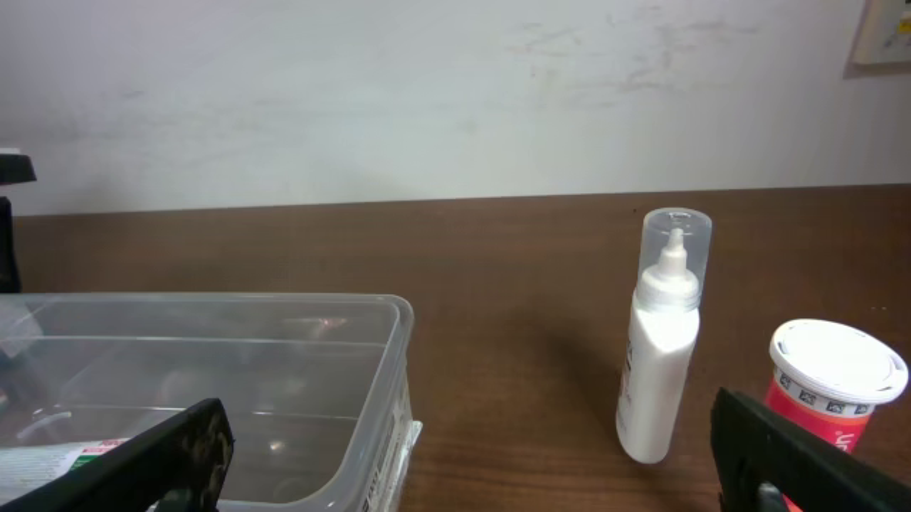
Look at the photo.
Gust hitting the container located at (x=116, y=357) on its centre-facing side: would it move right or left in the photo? Left.
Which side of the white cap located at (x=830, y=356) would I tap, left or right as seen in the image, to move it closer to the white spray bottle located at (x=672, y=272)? Right.
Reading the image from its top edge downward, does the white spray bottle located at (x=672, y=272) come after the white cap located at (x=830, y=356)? No.
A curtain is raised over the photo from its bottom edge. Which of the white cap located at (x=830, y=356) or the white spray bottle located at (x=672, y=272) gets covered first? The white cap.
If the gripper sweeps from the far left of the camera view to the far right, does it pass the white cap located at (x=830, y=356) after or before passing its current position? After.
